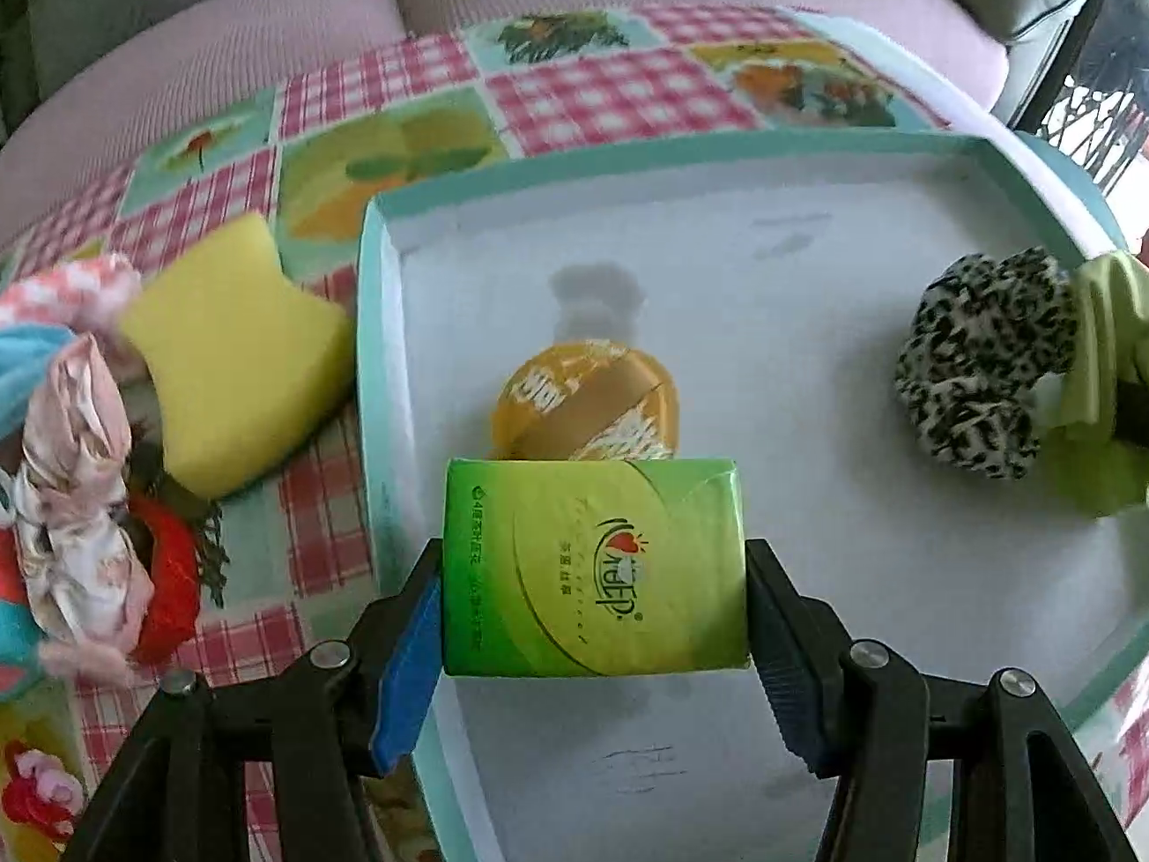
1. the depth at the green tissue pack? Report lengths in cm.
Looks like 10.4 cm.
2. narrower than 4 cm, the green tissue pack?
no
3. So how far away from us is the orange pouch in this picture? Report lengths in cm.
Roughly 14.4 cm.
4. Depth to the sponge, please. Report lengths in cm.
I'd say 14.1 cm.
5. What's the distance to the white tray from the camera position? Report lengths in cm.
Roughly 19.9 cm.
